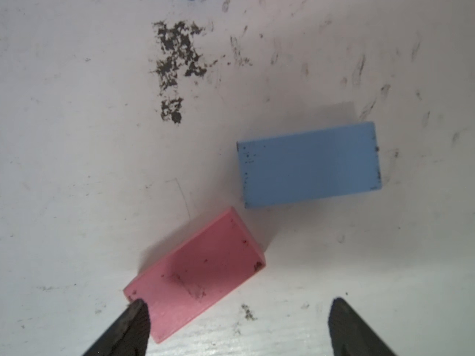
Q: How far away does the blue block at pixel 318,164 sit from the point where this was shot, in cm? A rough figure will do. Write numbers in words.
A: eleven centimetres
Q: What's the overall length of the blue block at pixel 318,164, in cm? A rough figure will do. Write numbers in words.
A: six centimetres
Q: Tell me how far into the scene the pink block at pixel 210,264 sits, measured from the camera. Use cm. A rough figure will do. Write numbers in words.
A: eleven centimetres
